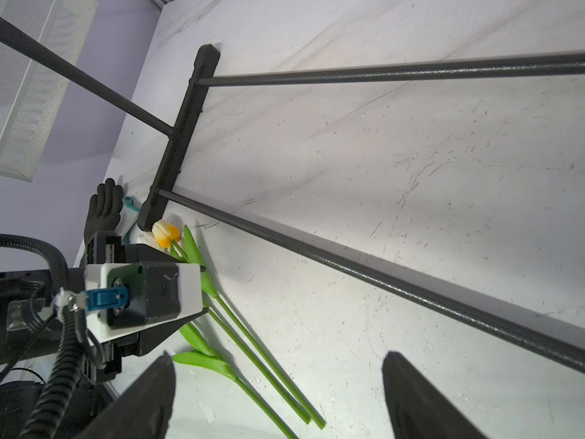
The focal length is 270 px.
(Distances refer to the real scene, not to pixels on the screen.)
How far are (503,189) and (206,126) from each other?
0.393 meters

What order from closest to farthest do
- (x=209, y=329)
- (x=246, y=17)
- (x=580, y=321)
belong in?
1. (x=580, y=321)
2. (x=209, y=329)
3. (x=246, y=17)

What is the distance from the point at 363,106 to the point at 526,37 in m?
0.137

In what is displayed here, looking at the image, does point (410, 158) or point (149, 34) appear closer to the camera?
point (410, 158)

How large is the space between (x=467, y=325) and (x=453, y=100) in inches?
7.15

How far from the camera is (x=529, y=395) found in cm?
19.1

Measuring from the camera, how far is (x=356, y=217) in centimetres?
27.4

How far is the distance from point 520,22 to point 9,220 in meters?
0.825

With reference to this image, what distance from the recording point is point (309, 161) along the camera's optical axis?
1.033ft

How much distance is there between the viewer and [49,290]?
0.174 m

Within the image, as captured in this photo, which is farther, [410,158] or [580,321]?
[410,158]

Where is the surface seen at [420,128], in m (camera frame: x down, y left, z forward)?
(-0.081, -0.121, 0.262)

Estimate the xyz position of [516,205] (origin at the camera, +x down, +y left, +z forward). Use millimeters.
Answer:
(-10, -170, 215)

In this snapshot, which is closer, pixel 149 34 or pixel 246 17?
pixel 246 17

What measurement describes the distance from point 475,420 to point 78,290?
0.295 m

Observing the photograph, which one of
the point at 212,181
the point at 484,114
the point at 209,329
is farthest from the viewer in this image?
the point at 212,181

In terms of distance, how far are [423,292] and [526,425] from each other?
0.307ft

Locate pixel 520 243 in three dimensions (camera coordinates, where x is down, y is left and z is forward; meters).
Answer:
(0.017, -0.168, 0.209)

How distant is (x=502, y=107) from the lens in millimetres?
234

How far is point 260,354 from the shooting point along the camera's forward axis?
29.4 cm

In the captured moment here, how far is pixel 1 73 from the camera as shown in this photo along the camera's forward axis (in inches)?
17.03

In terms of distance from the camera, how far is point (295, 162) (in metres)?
0.325

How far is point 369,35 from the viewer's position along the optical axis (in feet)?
1.023
